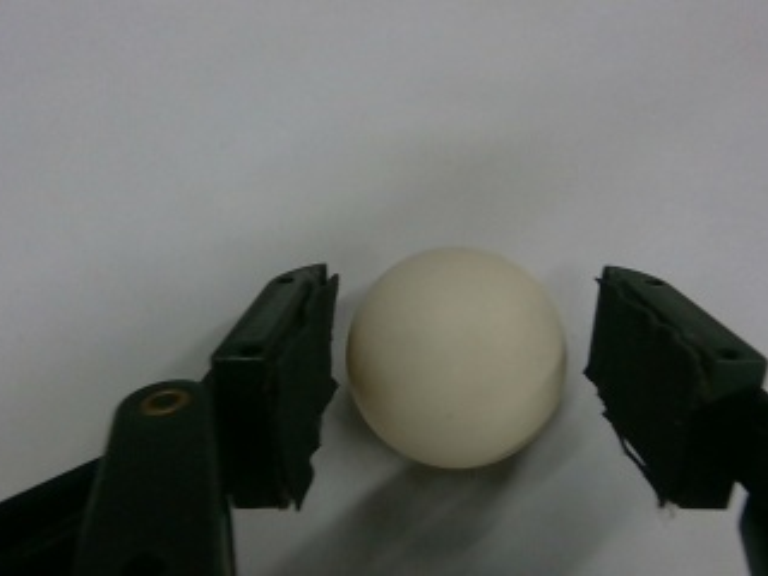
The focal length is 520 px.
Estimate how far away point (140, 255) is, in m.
0.121
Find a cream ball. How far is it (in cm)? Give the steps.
Position in the image: (454, 361)
Opposite edges: (346, 358), (565, 358)
Span in pixels = 565 - 346 = 219 px
Real span ≈ 3.3 cm
Distance from the camera = focal length * real span / span in pixels = 520 * 3.3 / 219 = 7.8 cm
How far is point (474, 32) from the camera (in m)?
0.160
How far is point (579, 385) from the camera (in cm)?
11.5
